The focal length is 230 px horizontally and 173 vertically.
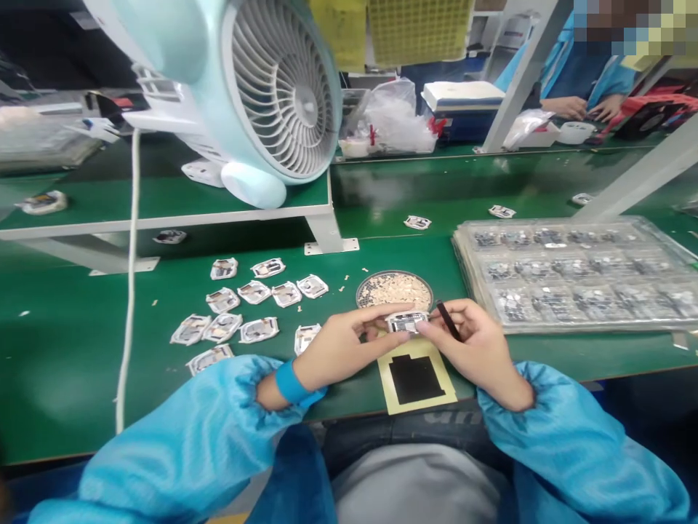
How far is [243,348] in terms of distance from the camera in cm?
33.8

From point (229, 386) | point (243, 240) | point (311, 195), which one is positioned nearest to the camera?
point (229, 386)

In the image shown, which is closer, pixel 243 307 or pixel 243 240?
pixel 243 307

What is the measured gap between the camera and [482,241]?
345 mm

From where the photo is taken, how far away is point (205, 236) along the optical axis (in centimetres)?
52.8

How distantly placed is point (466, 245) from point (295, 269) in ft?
0.99

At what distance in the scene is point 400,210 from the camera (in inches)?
31.41

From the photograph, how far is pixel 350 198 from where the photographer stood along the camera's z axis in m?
0.77

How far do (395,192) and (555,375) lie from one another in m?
0.72

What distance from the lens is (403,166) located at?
684 mm

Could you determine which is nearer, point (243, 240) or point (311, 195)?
point (311, 195)

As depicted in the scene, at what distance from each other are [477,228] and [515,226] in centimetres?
6.2

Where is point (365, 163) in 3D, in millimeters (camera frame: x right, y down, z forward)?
(52, -393, 672)

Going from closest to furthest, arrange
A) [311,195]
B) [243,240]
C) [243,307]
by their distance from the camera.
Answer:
[311,195], [243,307], [243,240]

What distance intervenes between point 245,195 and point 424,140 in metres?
0.61

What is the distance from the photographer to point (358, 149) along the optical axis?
634 mm

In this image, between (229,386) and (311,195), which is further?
(311,195)

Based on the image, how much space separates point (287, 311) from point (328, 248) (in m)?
0.15

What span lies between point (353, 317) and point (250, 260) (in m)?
0.29

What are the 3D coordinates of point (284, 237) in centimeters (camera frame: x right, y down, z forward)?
(-13.6, -7.1, 52.0)

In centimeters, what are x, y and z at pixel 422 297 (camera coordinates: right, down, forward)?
(11.4, 7.1, 33.6)

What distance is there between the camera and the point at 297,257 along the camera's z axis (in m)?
0.46

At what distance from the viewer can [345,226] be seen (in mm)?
846
